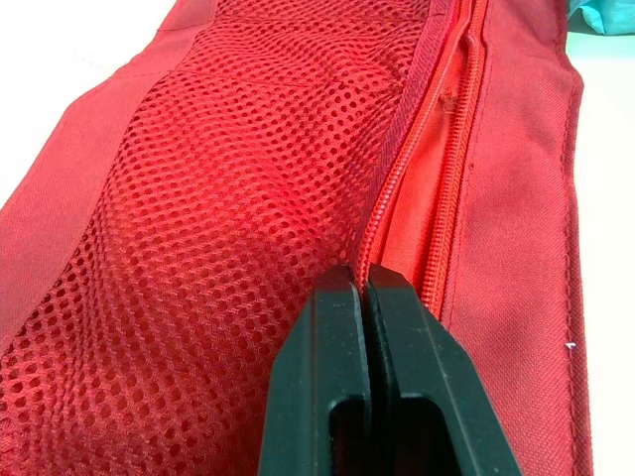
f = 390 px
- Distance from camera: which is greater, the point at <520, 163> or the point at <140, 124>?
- The point at <140, 124>
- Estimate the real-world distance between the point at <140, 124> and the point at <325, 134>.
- 6.9 cm
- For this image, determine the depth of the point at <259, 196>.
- 12.0 cm
